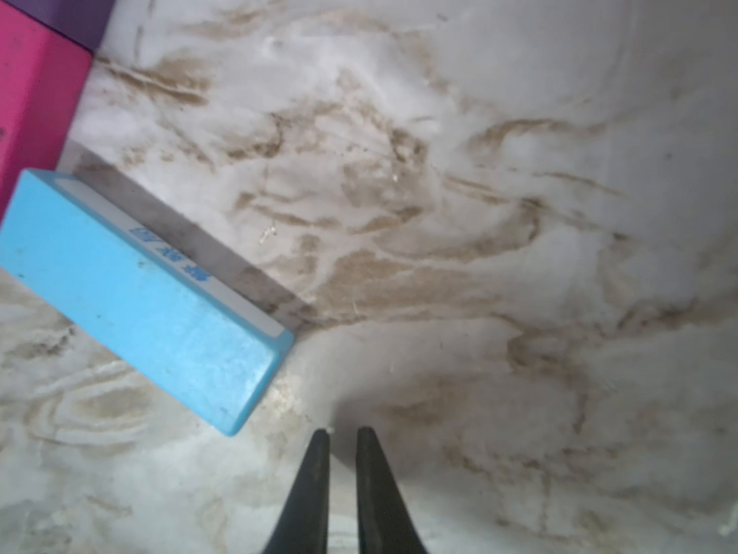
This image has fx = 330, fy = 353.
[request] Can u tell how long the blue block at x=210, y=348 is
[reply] 8.9 cm.
